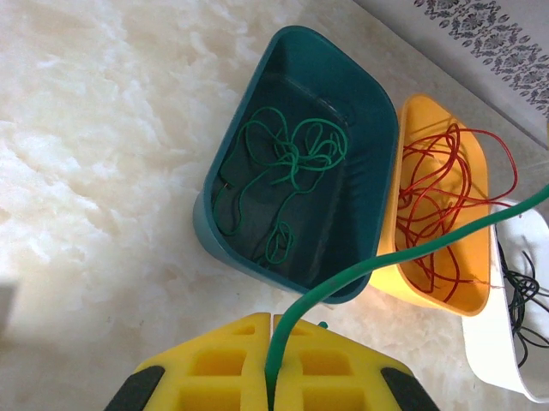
Measure the straight-line distance from the point at (256, 282) to the teal bin at pixel (369, 197).
The distance is about 139 millimetres.
Not the pixel distance, the real one: how far is the point at (192, 216) from the point at (145, 146)?
The distance is about 71 millimetres.
At what distance from the camera does the point at (145, 146) appear?
284 millimetres from the camera.
Is the point at (103, 283) or is the teal bin at pixel (369, 197) the farther one from the camera?
The teal bin at pixel (369, 197) is deeper.
What's the depth to the point at (20, 14)?
Close to 259 millimetres.
What is the depth value of the point at (272, 348)?
71 millimetres, roughly.
